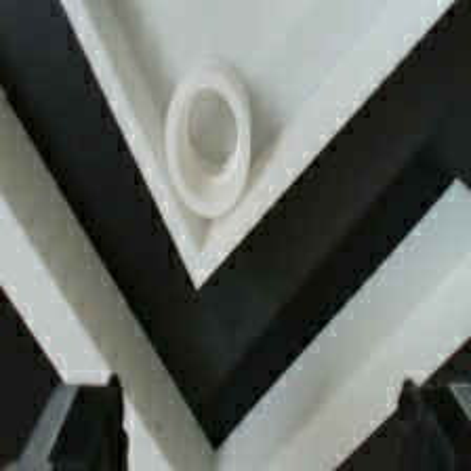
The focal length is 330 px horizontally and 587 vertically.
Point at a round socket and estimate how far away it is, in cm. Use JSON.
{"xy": [211, 144], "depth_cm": 15.5}
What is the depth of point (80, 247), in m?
0.16
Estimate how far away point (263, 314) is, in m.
0.17
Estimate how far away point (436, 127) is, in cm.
14.9
